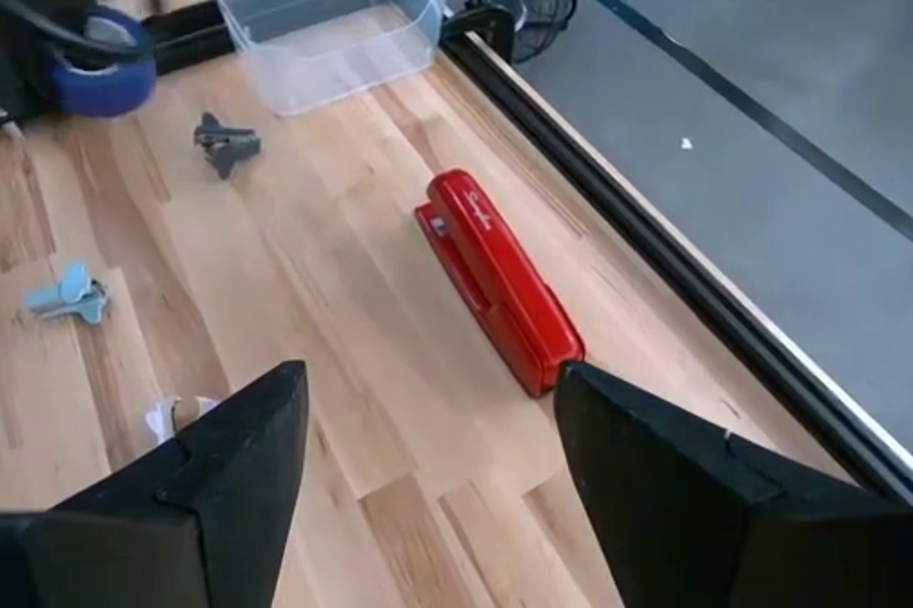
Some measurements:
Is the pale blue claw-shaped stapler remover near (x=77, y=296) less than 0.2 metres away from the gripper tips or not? No.
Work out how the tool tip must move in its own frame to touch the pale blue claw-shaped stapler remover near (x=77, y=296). Left by 0.232 metres, down by 0.100 metres, forward by 0.291 metres.
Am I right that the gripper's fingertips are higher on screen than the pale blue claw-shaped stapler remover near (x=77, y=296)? No.
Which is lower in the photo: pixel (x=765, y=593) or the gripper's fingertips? Pixel (x=765, y=593).
